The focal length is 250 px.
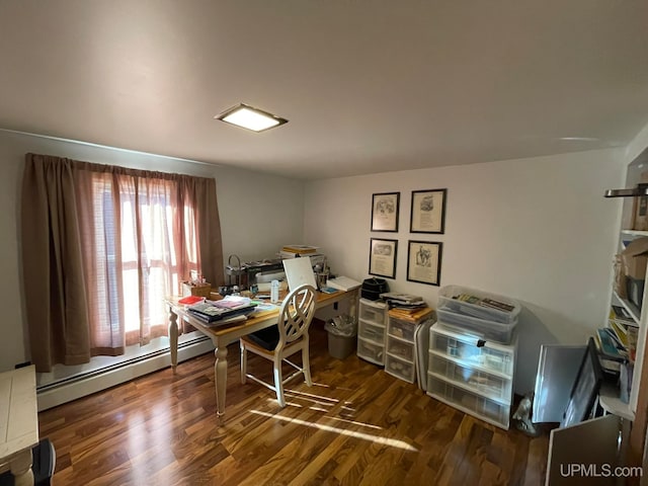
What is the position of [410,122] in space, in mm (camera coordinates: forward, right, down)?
(1353, 463, -646)

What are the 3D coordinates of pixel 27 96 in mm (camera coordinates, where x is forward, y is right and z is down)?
(1162, -1360, -672)

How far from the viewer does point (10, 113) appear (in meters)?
1.39

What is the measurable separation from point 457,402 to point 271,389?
1.55m

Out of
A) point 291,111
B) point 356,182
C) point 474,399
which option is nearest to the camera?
point 291,111

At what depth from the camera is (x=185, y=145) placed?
76.7 inches

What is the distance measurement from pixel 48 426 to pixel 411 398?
2.73 meters

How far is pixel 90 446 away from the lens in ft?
5.39

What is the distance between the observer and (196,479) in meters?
1.45

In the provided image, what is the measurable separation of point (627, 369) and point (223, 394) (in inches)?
91.1

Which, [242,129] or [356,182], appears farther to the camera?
[356,182]

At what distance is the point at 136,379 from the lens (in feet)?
7.58

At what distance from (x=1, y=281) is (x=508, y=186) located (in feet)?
12.6

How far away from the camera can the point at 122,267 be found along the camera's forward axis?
213 centimetres

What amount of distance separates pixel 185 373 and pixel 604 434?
2898mm

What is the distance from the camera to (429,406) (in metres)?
2.08

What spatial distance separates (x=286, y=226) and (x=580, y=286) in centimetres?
300

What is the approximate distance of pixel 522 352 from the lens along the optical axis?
2.10 metres

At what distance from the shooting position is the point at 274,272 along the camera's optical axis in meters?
2.96

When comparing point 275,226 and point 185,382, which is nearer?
point 185,382

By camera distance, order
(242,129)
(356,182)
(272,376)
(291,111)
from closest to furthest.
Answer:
1. (291,111)
2. (242,129)
3. (272,376)
4. (356,182)

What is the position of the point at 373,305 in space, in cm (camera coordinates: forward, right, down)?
(265, 51, 65)
